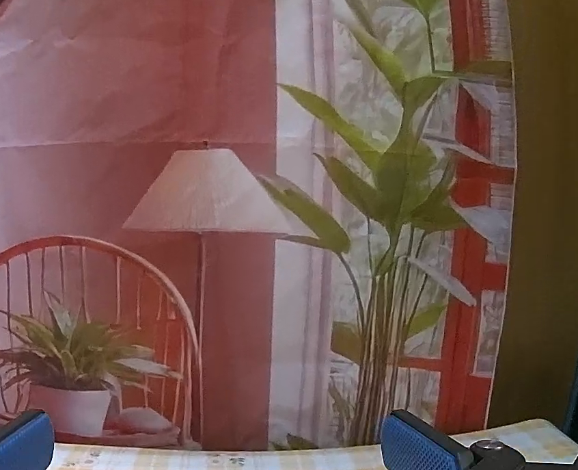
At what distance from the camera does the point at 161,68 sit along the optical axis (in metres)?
0.713

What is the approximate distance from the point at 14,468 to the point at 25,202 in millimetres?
711

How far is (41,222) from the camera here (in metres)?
0.722

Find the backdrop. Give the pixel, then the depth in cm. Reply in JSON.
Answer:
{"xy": [103, 119], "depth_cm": 71.3}

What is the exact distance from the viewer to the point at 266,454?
0.707 metres

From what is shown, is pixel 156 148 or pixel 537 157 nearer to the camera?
pixel 156 148

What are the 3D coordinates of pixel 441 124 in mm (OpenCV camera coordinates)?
(238, -172, 759)

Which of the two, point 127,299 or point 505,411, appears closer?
point 127,299

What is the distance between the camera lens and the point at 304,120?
741mm

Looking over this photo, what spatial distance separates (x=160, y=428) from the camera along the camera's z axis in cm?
78.4

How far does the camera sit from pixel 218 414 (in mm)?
793

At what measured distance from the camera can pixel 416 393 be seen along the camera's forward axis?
2.647 ft

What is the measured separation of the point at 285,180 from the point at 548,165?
0.476 m

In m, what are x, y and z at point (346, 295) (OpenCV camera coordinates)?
(0.088, 0.091, 0.780)

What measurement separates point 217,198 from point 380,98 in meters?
0.287

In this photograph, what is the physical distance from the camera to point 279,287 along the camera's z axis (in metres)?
0.770

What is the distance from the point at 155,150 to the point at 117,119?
0.244 feet
